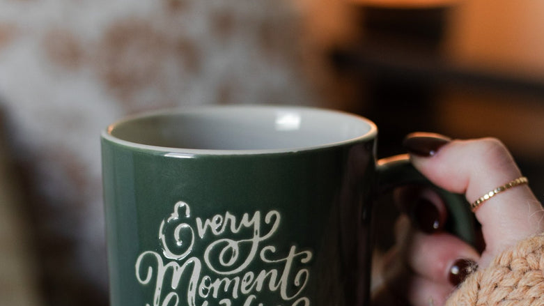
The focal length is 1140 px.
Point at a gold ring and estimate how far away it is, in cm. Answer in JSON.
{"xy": [499, 192], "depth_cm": 34.2}
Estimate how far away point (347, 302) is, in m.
0.35
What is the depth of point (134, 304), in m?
0.34
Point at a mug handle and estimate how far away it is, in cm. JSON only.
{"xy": [454, 225], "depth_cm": 36.4}
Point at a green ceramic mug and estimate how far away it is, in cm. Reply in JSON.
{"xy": [244, 286], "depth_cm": 32.7}
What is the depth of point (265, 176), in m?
0.32
